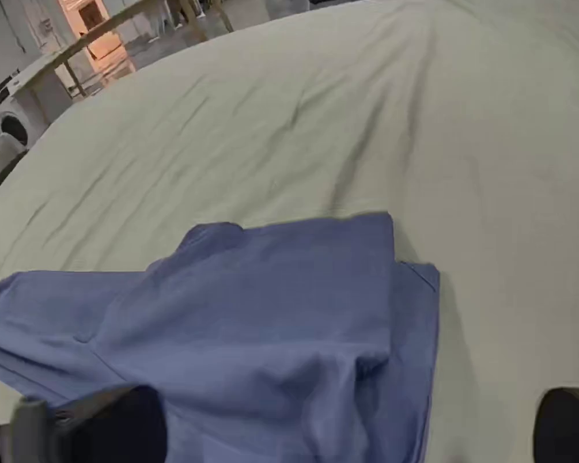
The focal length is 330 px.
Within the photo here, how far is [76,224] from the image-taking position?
405mm

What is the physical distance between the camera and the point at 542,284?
159 millimetres

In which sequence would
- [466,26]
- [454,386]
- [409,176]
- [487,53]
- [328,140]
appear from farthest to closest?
[466,26]
[487,53]
[328,140]
[409,176]
[454,386]

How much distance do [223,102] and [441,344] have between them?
0.466 meters

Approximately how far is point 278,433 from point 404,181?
207mm

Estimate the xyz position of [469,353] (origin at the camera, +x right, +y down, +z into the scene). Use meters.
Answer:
(0.097, 0.069, 0.153)

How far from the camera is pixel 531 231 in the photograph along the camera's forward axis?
184 millimetres

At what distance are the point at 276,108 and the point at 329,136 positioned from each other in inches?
4.83

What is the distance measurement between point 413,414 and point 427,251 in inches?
4.22

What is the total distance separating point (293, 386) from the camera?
6.36 inches

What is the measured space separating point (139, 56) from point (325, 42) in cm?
616.7

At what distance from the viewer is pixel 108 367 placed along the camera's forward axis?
0.216 metres

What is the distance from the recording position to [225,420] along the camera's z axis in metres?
0.169

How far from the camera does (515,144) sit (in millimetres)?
239

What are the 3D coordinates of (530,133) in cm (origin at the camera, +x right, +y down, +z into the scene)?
(22.4, -9.6, 24.2)

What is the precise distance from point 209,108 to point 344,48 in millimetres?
255

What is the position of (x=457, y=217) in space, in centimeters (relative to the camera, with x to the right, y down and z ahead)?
(12.0, -1.0, 21.3)

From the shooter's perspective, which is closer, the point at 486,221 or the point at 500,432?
the point at 500,432

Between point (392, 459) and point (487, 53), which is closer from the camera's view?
point (392, 459)

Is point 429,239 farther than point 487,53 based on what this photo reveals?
No

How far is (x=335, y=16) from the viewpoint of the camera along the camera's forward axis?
72.4 centimetres

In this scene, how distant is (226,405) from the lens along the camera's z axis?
168mm

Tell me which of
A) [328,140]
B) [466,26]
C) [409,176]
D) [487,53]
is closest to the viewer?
[409,176]
